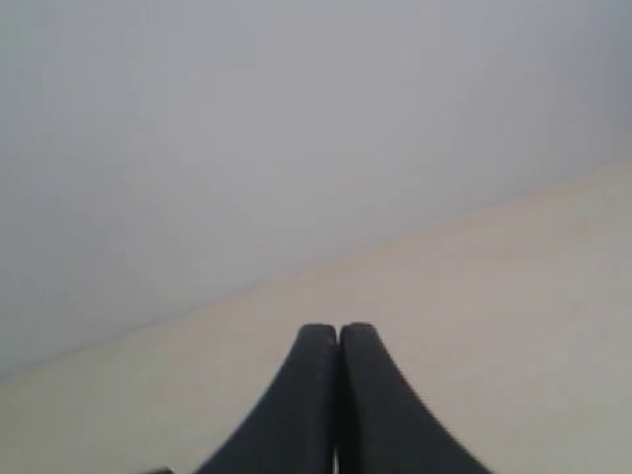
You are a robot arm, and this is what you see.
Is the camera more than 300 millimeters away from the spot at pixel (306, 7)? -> yes
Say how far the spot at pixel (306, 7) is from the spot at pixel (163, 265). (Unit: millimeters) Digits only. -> 289
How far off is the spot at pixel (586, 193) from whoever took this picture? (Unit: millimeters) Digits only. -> 634
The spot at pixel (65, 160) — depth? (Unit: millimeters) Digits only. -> 570
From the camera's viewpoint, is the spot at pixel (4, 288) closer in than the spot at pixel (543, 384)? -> no
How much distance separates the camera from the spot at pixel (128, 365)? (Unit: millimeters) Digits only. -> 642
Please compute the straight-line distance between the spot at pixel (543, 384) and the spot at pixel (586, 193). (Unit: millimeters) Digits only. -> 264
